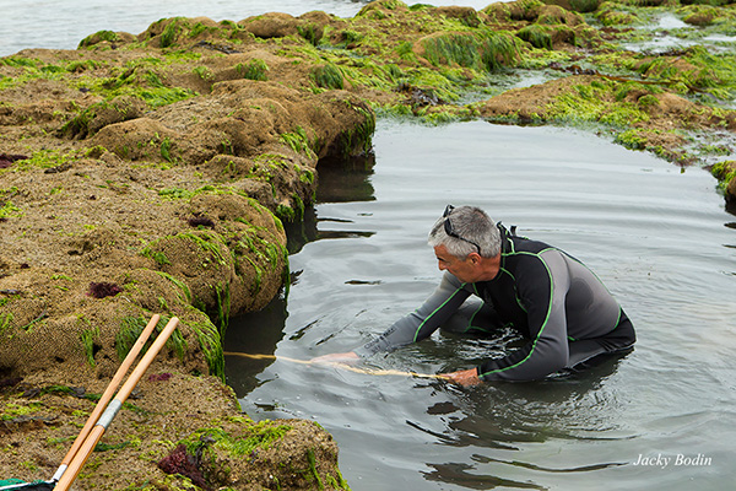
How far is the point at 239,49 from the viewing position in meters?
13.3

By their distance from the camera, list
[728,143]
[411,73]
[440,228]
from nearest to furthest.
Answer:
1. [440,228]
2. [728,143]
3. [411,73]

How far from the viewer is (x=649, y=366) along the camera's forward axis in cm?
549

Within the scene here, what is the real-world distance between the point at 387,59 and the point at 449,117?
123 inches

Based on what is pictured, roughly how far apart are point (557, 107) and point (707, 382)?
8.08 metres

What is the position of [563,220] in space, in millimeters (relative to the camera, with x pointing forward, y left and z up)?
(8312, -2185, 281)

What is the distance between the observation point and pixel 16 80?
10.5 meters

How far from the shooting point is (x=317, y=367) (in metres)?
5.50

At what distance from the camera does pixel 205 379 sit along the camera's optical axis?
4.49 metres

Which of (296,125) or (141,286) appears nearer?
(141,286)

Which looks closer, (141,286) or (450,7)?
(141,286)

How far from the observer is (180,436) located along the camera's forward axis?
12.6 ft

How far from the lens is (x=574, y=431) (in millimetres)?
4797

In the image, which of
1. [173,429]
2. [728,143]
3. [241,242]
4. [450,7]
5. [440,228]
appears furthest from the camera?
[450,7]

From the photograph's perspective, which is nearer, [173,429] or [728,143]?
[173,429]

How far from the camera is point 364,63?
1421cm

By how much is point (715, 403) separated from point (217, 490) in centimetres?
343

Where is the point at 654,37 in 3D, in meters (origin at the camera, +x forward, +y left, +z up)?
(19.25, -7.41, 5.38)

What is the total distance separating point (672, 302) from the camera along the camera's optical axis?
6.50 m

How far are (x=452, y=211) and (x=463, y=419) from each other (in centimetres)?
138

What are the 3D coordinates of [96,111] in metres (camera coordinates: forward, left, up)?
(8.36, 3.05, 1.51)

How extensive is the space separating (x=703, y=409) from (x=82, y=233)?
4.66 metres

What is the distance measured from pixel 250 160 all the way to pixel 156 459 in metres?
4.72
